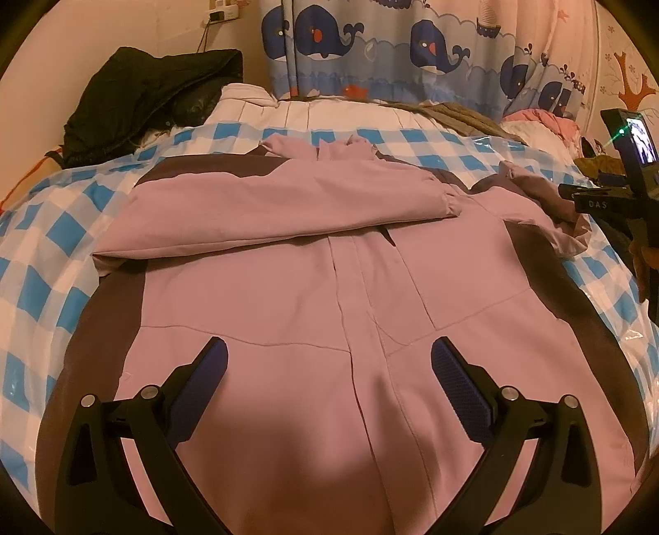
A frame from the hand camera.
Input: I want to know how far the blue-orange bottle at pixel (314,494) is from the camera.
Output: no blue-orange bottle in view
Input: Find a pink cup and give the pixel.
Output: pink cup not visible
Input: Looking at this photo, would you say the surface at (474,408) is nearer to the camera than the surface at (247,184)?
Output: yes
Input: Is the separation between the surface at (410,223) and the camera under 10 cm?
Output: no
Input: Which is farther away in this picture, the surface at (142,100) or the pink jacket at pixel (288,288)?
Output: the surface at (142,100)
